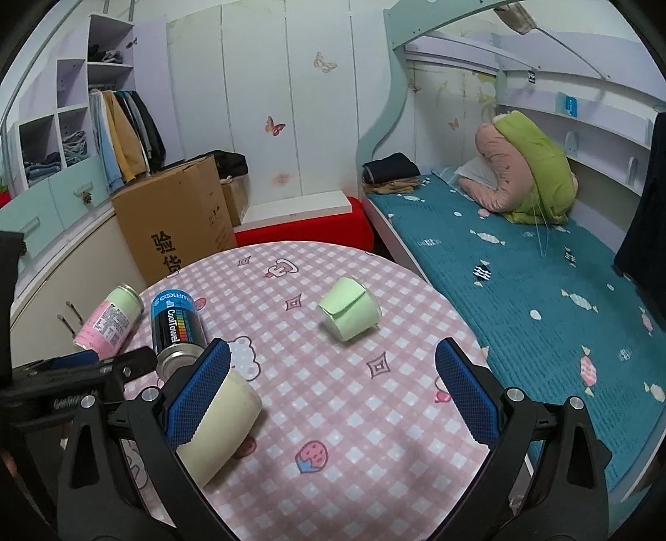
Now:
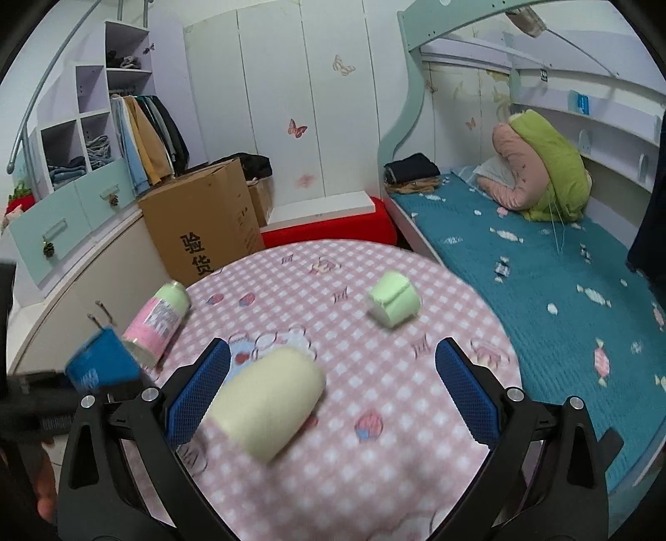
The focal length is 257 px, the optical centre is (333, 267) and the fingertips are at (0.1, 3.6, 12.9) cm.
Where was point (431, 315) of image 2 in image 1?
[394, 328]
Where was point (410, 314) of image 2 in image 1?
[368, 327]
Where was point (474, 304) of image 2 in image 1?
[445, 314]
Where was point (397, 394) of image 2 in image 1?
[347, 421]
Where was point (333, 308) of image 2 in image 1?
[284, 317]
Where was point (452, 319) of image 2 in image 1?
[419, 332]
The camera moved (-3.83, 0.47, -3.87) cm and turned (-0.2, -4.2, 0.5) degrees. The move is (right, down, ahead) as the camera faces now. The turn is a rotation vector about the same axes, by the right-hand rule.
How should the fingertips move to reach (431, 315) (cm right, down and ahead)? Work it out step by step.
Match in image 1: (394, 328)
Lens distortion: too large to triangulate
Depth ~ 31.6 cm
Right of the camera ~ 12.9 cm
Down from the camera ~ 6.3 cm
From the fingertips = (right, down, depth) - fingertips = (12.9, 6.3, 31.6) - (0.1, 3.6, 12.9) = (12.8, 2.7, 18.7) cm
Between the fingers? no
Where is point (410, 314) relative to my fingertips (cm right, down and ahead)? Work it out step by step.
Match in image 1: (368, 327)
Lens distortion: too large to triangulate
Depth ~ 30.2 cm
Right of the camera ~ 9.4 cm
Down from the camera ~ 5.8 cm
From the fingertips = (right, down, depth) - fingertips = (9.4, 5.8, 30.2) - (0.1, 3.6, 12.9) = (9.3, 2.2, 17.3) cm
Between the fingers? no
